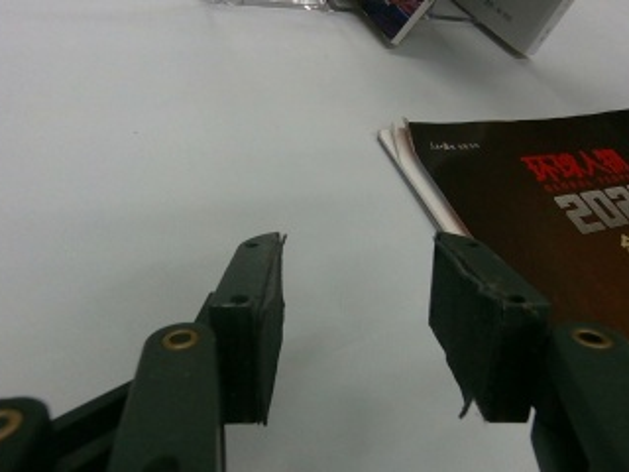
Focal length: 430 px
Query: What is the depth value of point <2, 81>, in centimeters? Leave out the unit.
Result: 16.8
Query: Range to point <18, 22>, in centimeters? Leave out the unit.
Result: 19.2
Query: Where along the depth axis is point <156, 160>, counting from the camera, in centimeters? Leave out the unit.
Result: 16.4
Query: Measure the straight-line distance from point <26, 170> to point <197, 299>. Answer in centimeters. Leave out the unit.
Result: 7.6
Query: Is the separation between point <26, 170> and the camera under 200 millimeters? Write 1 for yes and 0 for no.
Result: 1
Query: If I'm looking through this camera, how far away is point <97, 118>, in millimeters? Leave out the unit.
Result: 169
